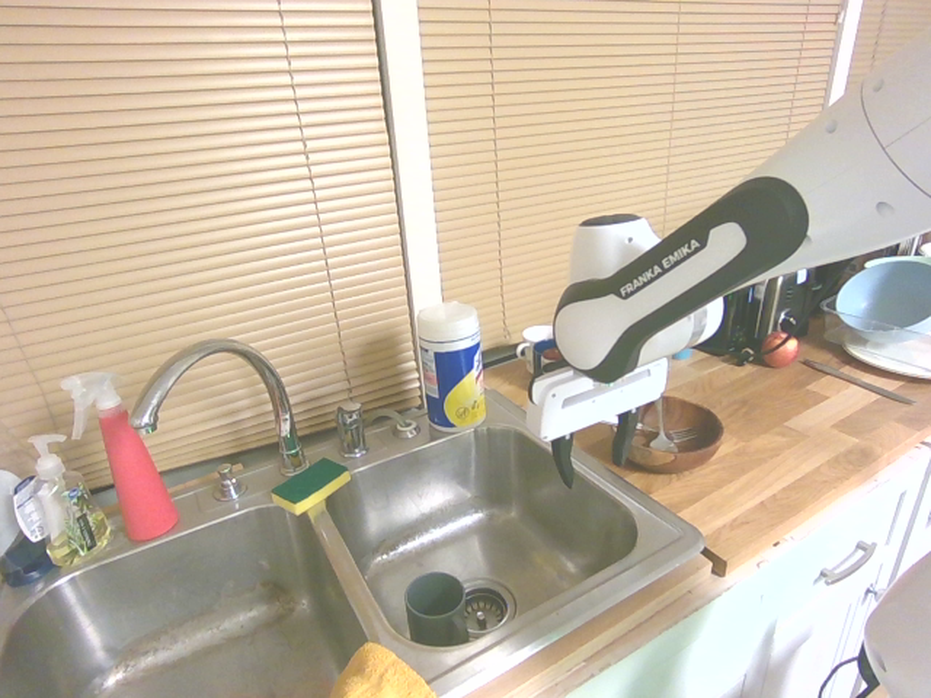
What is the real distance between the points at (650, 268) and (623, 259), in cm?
14.4
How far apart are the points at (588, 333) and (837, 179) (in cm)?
22.0
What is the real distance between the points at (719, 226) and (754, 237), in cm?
2.7
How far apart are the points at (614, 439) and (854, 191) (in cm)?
48.2
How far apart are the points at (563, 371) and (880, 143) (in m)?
0.390
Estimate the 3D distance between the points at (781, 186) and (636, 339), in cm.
16.2
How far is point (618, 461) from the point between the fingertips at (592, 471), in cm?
4.1
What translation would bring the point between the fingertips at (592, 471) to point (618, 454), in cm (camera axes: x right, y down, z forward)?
3.7, -2.3, 0.5
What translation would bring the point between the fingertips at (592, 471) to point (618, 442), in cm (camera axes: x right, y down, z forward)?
3.6, -4.0, -0.1
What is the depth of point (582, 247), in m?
0.626
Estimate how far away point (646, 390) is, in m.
0.743
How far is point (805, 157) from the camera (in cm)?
38.8
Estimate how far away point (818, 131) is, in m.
0.390
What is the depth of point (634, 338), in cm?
49.7
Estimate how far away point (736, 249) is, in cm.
41.3
